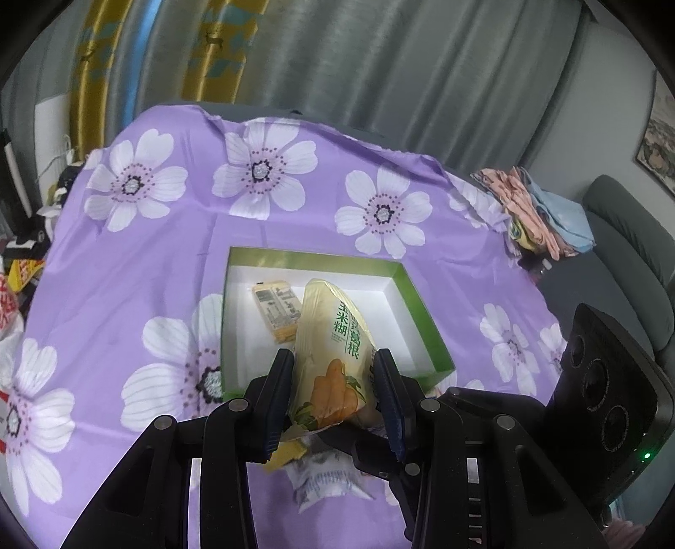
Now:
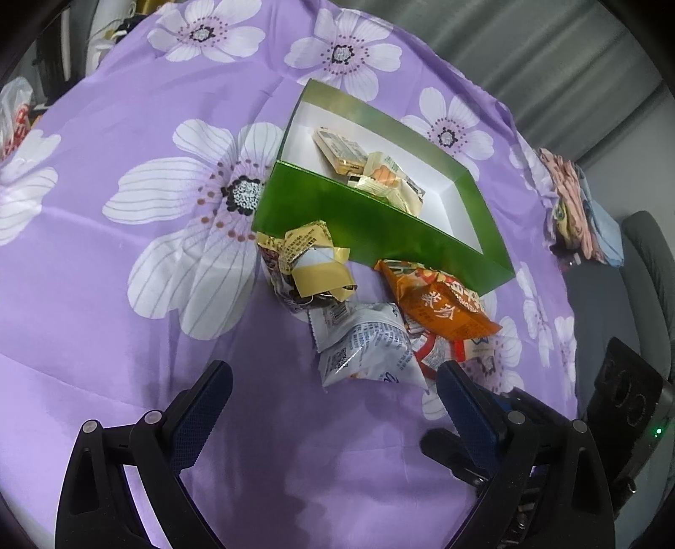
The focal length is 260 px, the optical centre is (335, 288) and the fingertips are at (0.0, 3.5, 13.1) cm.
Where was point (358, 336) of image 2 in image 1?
[311, 483]
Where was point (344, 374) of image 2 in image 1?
[310, 504]
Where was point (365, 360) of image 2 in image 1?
[321, 494]
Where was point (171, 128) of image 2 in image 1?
[139, 333]
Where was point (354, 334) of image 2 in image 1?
[309, 482]
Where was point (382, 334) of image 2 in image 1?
[325, 480]
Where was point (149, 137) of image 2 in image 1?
[125, 346]
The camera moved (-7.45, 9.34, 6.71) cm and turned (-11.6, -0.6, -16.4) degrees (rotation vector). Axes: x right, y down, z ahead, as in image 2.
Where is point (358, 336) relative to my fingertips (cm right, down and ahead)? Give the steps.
In image 1: (311, 483)
Lens distortion: too large to triangulate
Estimated depth ≈ 14.8 cm
Right of the camera = (x - centre x) × depth / focal length = (358 - 335) × 14.8 / 260 = 1.3 cm
Down from the camera = (y - centre y) × depth / focal length = (336 - 288) × 14.8 / 260 = 2.7 cm
From the fingertips = (right, down, depth) - fingertips = (1.3, 2.7, 14.8) - (0.0, 3.5, 13.1) = (1.3, -0.8, 1.7) cm
Between the fingers? no
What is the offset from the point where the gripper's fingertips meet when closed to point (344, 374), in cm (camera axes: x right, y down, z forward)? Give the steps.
In image 1: (310, 504)
Lens distortion: too large to triangulate
Estimated depth ≈ 14.3 cm
Right of the camera ≈ 0.6 cm
Down from the camera ≈ 4.9 cm
From the fingertips = (right, down, depth) - fingertips = (0.6, 4.9, 14.3) - (0.0, 3.5, 13.1) = (0.6, 1.4, 1.2) cm
Between the fingers? maybe
